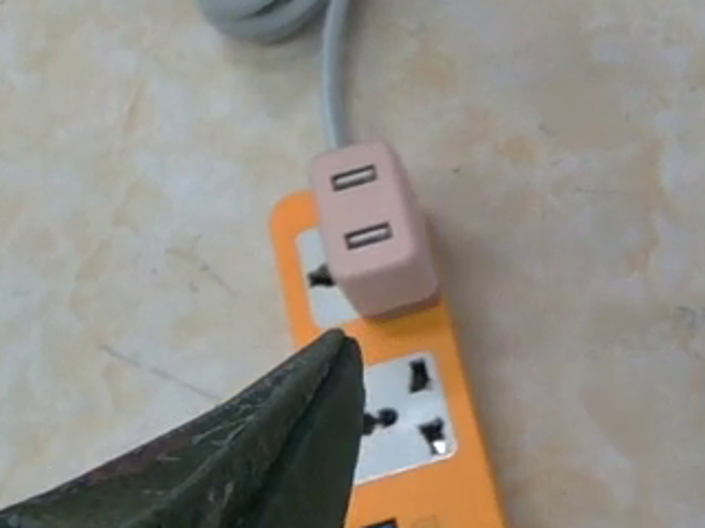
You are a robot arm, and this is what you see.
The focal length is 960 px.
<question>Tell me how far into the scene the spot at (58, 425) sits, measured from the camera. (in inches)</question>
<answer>13.7 in</answer>
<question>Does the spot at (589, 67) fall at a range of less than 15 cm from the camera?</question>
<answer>No</answer>
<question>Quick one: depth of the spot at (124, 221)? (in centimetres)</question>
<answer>36.8 cm</answer>
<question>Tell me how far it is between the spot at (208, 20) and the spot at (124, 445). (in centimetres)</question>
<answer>15.1 cm</answer>
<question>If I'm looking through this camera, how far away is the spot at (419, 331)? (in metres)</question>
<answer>0.300 m</answer>
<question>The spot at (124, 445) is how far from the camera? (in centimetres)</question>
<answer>34.1 cm</answer>
